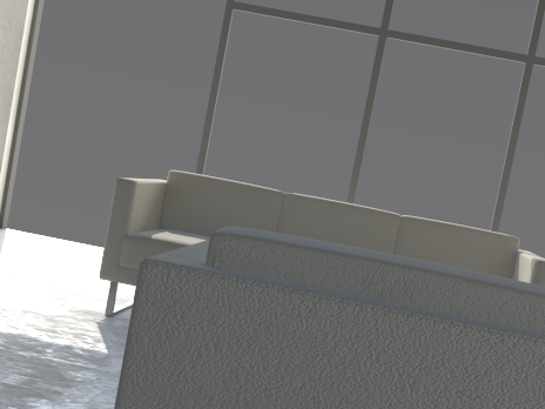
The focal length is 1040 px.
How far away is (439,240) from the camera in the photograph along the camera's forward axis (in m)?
4.88

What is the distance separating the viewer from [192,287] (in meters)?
1.57

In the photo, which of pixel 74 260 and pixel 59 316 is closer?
pixel 59 316

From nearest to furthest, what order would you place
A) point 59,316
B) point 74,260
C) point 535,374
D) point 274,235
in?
point 535,374, point 274,235, point 59,316, point 74,260

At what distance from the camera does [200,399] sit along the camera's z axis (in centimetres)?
157

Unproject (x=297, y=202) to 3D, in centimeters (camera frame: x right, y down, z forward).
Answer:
(12, -1, 496)

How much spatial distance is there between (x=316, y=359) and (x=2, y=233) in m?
5.61

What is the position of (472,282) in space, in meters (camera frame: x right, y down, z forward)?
(0.31, 0.12, 1.59)

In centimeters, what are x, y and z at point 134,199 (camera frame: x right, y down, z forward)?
(-59, -2, 447)

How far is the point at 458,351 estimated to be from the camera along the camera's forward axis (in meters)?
1.52

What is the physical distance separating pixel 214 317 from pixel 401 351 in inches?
11.2

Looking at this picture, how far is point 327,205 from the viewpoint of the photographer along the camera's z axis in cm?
494

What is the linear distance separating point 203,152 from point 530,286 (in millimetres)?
5434

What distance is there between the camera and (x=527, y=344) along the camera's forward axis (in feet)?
4.97

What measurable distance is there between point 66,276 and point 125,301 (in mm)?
589

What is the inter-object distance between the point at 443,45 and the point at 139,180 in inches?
115

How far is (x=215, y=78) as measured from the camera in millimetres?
6964

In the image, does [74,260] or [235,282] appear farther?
[74,260]

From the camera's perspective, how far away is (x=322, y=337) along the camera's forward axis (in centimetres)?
155

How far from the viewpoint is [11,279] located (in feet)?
16.4

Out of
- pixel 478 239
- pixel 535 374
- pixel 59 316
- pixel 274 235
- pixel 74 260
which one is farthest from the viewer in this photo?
pixel 74 260

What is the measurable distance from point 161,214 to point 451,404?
142 inches

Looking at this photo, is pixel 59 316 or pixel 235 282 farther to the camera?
pixel 59 316
